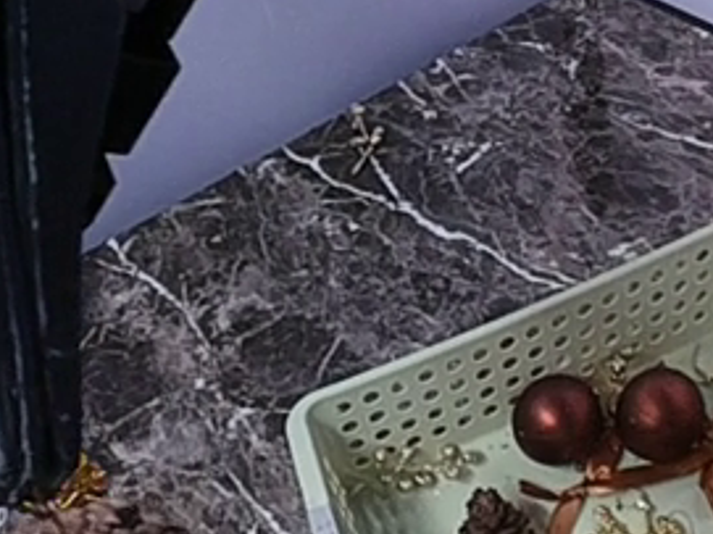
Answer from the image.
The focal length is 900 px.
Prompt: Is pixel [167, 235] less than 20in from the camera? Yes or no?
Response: no

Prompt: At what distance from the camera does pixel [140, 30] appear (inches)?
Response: 6.7in

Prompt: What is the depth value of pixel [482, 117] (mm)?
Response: 711mm

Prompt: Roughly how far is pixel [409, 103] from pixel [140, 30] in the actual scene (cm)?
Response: 58.7cm

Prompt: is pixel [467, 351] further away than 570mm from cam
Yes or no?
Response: no

